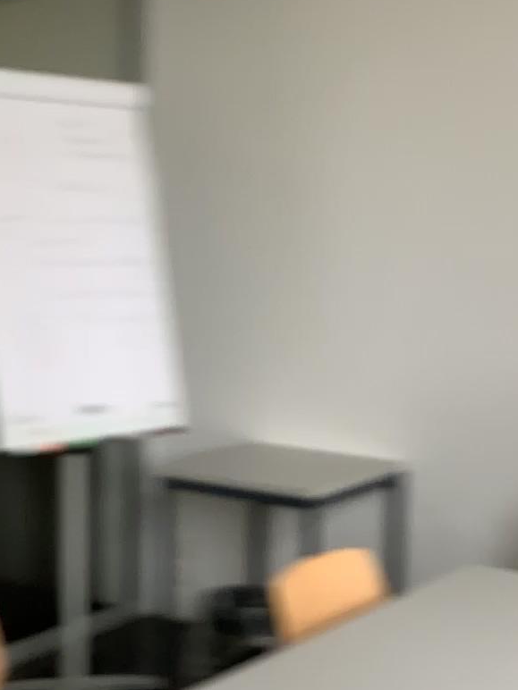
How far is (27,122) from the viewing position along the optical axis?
408cm

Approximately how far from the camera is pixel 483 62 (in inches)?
183

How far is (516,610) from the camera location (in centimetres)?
316

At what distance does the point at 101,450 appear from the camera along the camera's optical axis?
167 inches

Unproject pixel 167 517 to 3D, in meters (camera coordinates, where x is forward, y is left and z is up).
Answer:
(4.56, 0.29, -0.55)

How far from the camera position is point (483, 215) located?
15.4 feet

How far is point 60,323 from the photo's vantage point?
4.10m

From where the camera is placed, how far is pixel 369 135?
490cm

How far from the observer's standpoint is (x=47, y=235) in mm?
4094

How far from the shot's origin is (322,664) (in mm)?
2719
